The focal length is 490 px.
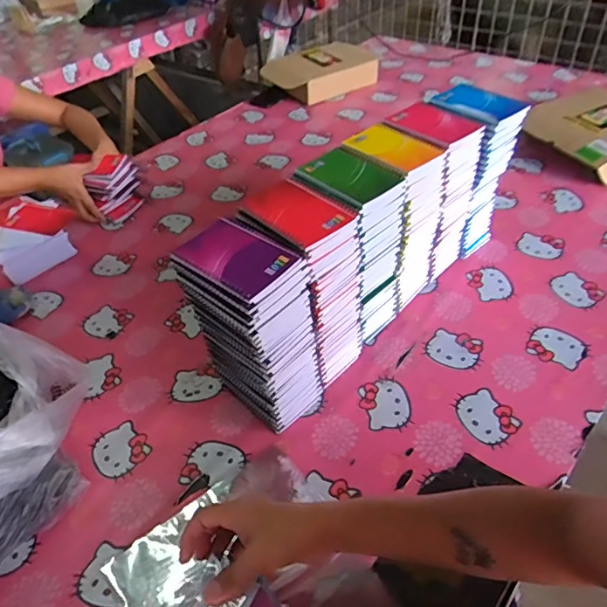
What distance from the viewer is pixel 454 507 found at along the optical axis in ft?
1.427

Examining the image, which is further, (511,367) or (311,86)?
(311,86)

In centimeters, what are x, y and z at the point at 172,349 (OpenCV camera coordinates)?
(-22.4, 7.9, 84.3)

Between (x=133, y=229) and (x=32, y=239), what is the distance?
239 millimetres

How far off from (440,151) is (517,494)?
47.6 centimetres

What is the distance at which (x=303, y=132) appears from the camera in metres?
1.407

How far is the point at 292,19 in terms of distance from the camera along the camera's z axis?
7.116 feet

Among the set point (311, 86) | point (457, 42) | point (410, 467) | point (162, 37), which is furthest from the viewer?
point (162, 37)

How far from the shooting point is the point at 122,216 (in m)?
1.136

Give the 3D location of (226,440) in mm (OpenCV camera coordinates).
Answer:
(-110, 197, 708)

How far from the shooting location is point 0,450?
1.915ft

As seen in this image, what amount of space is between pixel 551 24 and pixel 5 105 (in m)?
1.885

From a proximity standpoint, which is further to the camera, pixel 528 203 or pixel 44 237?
pixel 528 203

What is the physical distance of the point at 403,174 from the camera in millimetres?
659

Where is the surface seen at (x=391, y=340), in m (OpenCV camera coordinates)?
(0.147, 0.061, 0.820)

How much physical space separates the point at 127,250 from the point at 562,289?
0.870 metres

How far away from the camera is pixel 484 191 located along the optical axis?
0.893 meters

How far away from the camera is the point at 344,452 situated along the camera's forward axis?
2.232 feet

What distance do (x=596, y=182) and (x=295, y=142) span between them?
2.488 ft

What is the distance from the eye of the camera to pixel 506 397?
72.6cm

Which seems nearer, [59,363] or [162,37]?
[59,363]

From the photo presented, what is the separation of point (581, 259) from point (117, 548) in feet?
3.047

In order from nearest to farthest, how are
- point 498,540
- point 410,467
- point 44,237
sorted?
point 498,540 → point 410,467 → point 44,237
